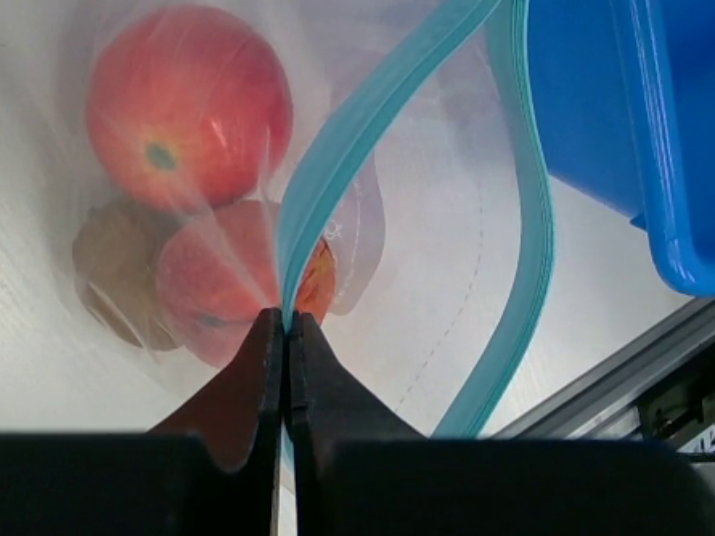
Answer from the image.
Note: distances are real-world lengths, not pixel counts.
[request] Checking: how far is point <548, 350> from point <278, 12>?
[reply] 29.0 cm
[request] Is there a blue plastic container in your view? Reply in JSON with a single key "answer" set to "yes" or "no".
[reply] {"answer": "yes"}
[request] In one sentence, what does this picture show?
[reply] A robot gripper is at the teal-edged opening of a clear plastic bag holding round red and brown items, with a blue bin nearby.
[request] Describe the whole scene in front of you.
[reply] A clear zip-top bag with a teal seal lies open on a pale surface, with red, tomato-like round items and a brownish round item inside it. My dark gripper fingers are at the bottom of the view, closed on the edge of the bag. A blue plastic bin is at the upper right, and a metal rail runs across the lower right corner.
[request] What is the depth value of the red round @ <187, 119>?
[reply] 20.7 cm
